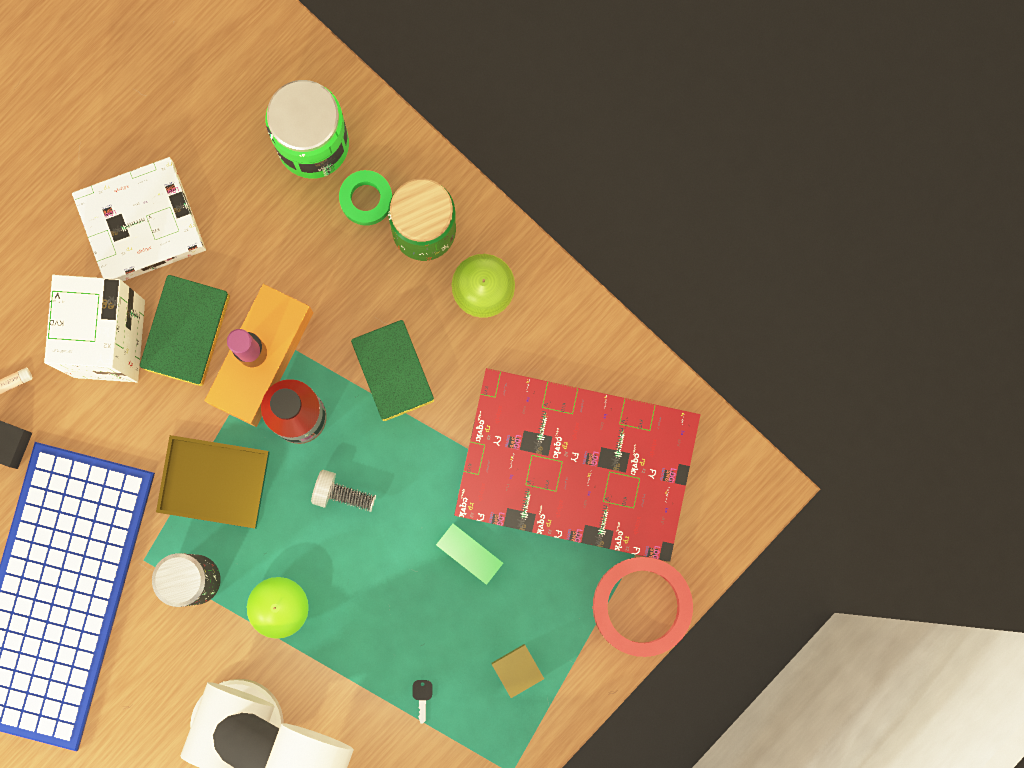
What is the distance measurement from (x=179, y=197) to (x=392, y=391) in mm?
307

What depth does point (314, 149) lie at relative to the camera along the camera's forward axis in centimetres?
206.0

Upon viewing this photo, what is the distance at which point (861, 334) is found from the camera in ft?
10.105

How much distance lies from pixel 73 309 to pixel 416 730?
1.857ft

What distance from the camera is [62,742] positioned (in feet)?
6.941

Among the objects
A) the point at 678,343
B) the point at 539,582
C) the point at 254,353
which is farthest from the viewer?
the point at 678,343

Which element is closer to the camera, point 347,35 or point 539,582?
point 539,582

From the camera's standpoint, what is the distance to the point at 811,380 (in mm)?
3072

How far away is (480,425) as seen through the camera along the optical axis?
214.9 centimetres

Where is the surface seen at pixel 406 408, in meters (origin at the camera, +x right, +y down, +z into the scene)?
(-0.111, 0.026, 2.138)

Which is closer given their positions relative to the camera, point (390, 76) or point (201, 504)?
point (201, 504)

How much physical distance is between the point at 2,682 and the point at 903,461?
1481 millimetres

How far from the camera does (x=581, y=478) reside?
7.041 feet

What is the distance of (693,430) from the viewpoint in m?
2.153

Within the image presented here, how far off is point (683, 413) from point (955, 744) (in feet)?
1.527

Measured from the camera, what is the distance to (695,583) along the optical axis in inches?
84.99

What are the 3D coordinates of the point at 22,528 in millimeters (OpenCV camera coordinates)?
(-515, 152, 2132)
